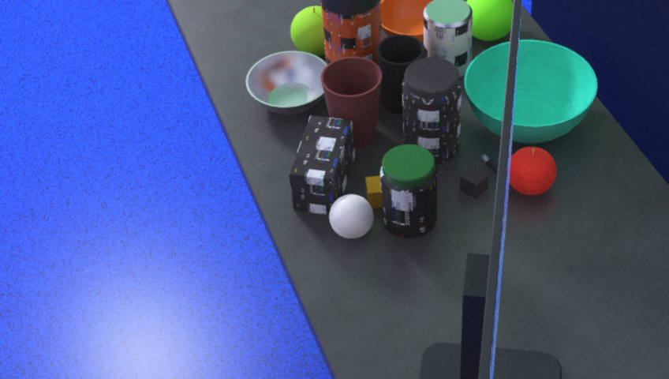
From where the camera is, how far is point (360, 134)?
1653 mm

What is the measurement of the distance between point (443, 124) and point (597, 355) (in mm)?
388

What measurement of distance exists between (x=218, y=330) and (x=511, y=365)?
105.5 centimetres

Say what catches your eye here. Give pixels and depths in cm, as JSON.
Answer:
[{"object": "jar", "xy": [432, 106], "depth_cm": 155.7}, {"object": "ball", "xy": [351, 216], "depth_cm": 151.5}]

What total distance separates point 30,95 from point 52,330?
76.6cm

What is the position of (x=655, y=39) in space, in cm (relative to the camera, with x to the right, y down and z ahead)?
(54.1, -25.2, 192.0)

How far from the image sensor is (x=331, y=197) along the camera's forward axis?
1561 millimetres

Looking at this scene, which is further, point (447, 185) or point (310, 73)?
point (310, 73)

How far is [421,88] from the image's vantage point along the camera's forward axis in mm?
1549

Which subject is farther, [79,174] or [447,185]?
[79,174]

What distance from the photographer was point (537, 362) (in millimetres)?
1387

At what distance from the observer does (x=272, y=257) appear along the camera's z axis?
246.2 cm

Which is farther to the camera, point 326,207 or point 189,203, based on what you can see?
point 189,203

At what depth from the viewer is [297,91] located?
1.769m

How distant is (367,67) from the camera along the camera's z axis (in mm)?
1646

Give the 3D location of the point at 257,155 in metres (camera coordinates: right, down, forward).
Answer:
(-0.114, -0.050, 1.681)

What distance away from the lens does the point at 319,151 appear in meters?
1.574

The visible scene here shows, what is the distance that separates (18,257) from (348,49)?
1143 millimetres
